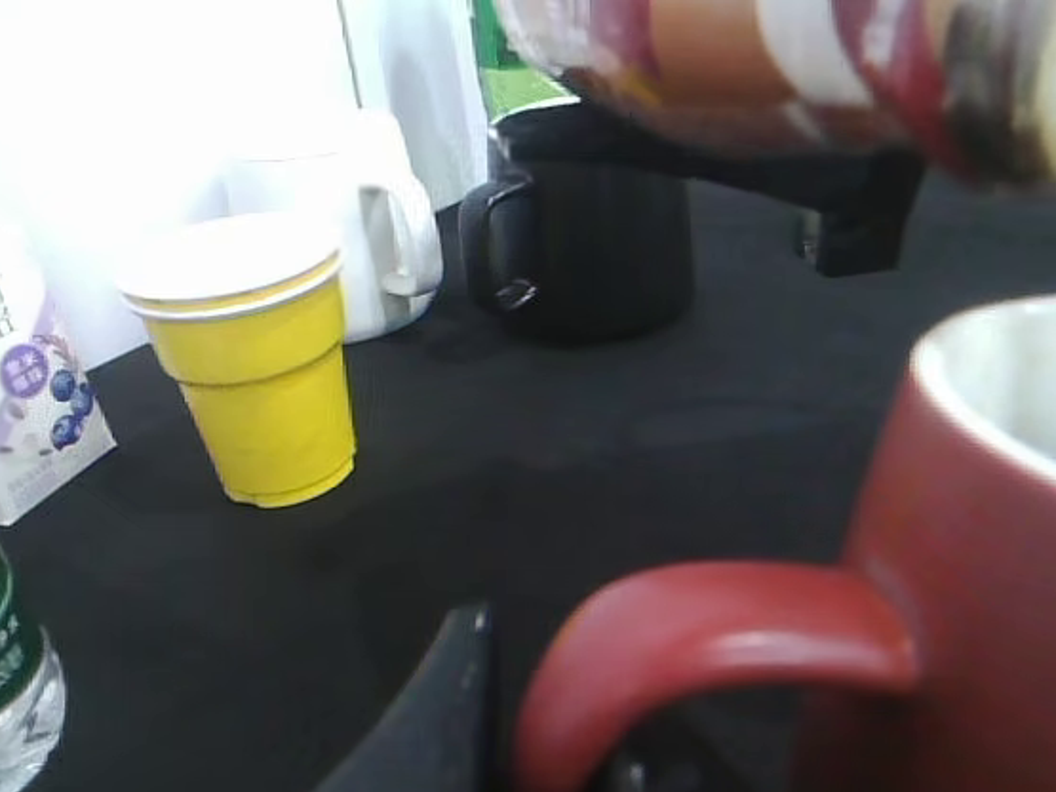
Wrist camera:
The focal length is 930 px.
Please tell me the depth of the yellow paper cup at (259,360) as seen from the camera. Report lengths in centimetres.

It's roughly 28.9 centimetres from the lens.

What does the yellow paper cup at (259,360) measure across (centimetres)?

My estimate is 5.6 centimetres.

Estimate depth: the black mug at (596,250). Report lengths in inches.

Roughly 15.0 inches.

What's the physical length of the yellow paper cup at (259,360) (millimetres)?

Around 99 millimetres long.

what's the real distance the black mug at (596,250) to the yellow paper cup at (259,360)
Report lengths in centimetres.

~15.4 centimetres

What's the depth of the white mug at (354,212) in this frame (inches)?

The camera is 16.1 inches from the white mug at (354,212).

